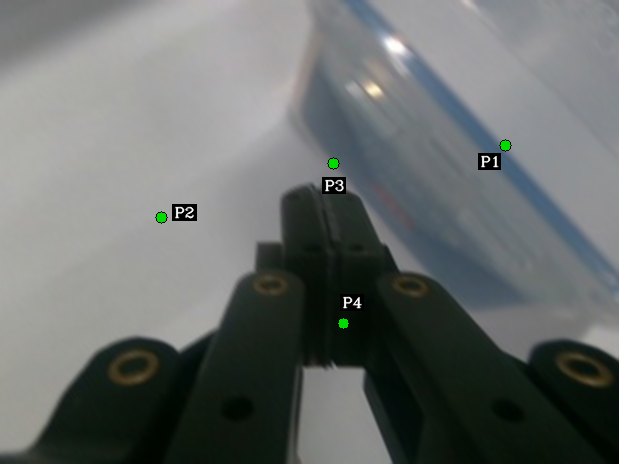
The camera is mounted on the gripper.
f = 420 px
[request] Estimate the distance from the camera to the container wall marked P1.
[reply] 180mm.
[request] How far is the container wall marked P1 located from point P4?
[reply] 131mm.
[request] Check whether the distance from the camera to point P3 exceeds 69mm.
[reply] Yes.
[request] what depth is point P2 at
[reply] 140mm.
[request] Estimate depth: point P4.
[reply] 88mm.
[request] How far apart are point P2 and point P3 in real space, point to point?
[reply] 66mm.
